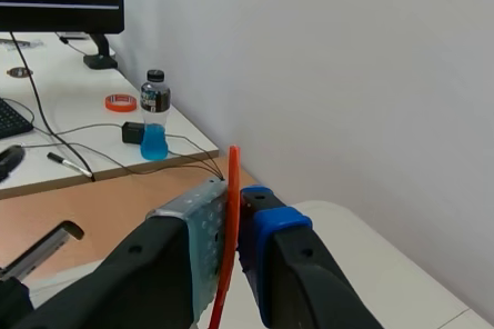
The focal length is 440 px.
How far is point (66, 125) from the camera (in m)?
1.171
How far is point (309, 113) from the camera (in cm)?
90.4
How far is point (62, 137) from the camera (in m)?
1.114
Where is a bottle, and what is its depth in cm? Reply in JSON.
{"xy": [154, 91], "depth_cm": 100.3}
